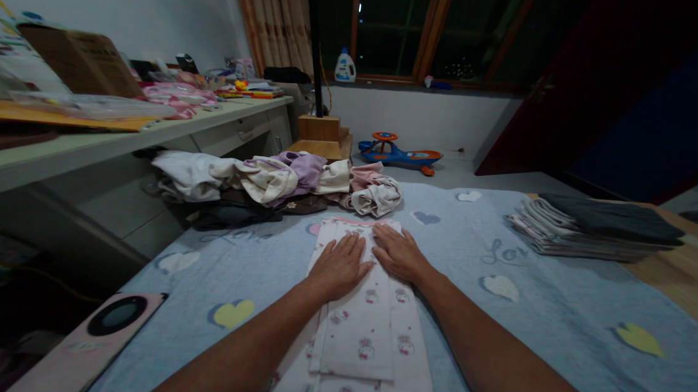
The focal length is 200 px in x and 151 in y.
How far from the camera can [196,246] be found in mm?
426

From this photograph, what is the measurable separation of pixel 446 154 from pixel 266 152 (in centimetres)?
197.4

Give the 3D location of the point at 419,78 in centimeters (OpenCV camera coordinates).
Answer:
(64.3, -141.4, 170.2)

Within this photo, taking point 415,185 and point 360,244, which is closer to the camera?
point 360,244

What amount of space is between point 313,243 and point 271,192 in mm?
174

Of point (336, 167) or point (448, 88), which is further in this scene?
point (448, 88)

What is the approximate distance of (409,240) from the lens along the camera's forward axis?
1.375 feet

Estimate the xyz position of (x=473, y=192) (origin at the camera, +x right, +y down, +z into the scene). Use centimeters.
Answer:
(41.5, -1.6, 63.4)

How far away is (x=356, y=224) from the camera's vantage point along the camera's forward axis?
0.493 metres

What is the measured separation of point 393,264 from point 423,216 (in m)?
0.241

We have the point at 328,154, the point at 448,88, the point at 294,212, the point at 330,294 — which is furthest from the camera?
the point at 448,88

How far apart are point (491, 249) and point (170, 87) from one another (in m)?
1.113

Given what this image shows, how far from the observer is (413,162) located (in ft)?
6.252

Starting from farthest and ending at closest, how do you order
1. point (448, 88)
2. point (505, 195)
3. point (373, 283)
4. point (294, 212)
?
point (448, 88)
point (505, 195)
point (294, 212)
point (373, 283)

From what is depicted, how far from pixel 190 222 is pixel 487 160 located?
2.243 m

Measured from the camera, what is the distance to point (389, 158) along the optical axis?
193.5cm

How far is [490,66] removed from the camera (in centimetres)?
171.9

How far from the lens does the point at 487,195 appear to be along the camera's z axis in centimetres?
60.5

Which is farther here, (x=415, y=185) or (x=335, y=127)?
(x=335, y=127)

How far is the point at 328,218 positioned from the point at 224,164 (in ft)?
0.938

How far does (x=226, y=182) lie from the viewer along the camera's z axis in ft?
1.561

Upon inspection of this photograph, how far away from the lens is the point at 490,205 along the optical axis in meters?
0.568

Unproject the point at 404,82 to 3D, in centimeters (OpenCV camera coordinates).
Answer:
(51.5, -139.6, 174.4)
